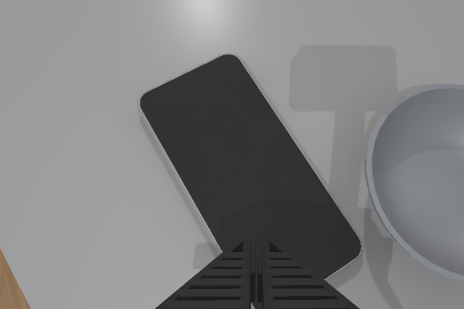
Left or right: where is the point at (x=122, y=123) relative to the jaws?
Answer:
Left
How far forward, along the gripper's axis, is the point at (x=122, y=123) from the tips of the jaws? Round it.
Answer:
Roughly 0.09 meters
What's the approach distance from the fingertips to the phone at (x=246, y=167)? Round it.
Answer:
Roughly 0.07 meters
